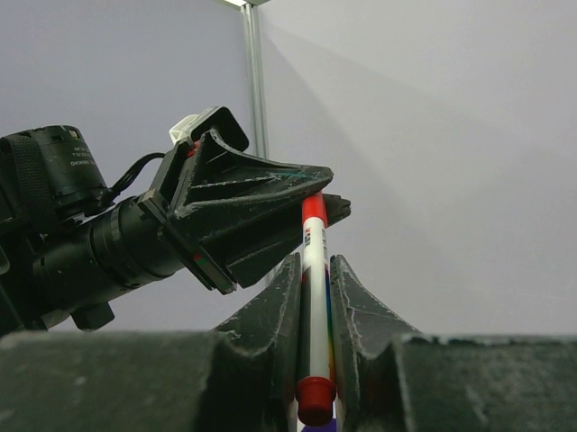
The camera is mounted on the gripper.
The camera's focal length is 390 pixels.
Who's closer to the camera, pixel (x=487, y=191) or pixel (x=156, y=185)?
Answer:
Pixel (x=156, y=185)
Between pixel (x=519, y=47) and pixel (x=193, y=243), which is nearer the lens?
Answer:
Pixel (x=193, y=243)
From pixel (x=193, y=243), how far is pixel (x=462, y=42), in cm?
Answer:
70.8 cm
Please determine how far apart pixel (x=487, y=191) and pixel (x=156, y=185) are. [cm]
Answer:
65.5 cm
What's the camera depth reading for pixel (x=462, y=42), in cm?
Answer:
70.7 cm
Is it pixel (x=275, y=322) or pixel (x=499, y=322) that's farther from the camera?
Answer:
Pixel (x=499, y=322)
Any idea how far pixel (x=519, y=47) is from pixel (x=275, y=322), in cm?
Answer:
75.9 cm
